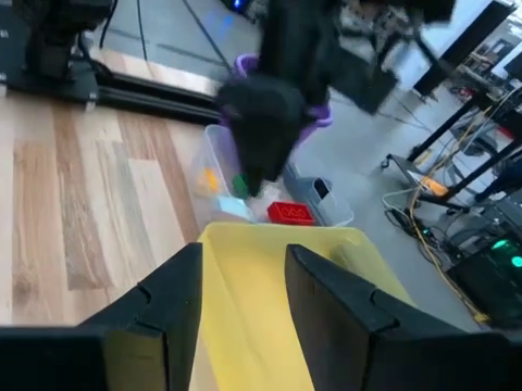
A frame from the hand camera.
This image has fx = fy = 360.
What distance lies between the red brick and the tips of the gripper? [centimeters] 40.1 cm.
